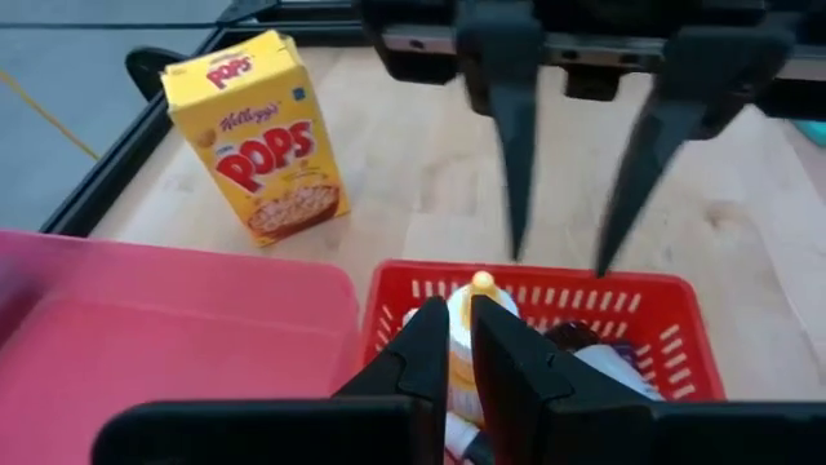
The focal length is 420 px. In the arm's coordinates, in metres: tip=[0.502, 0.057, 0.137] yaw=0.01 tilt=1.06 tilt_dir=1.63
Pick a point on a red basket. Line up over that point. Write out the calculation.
Red basket: at (645, 310)
Going straight down, the gripper lands at: (459, 446)
Error right in the image: about 0.098 m
Error up in the image: about 0.051 m
Image right, in the arm's axes = (cos(yaw), sin(yaw)) = (cos(0.01), sin(0.01)) = (1.000, 0.010)
Image up, in the arm's axes = (-sin(yaw), cos(yaw)) = (-0.010, 1.000)
Move = error right * image right + error up * image up = 0.098 * (1.000, 0.010) + 0.051 * (-0.010, 1.000) = (0.097, 0.052) m
Target = tip + move = (0.502, 0.057) + (0.097, 0.052) = (0.599, 0.109) m
Length of the move = sqrt(0.097^2 + 0.052^2) = 0.110 m
Lined up before moving (within 0.02 m)? 0.110 >= 0.02, so no
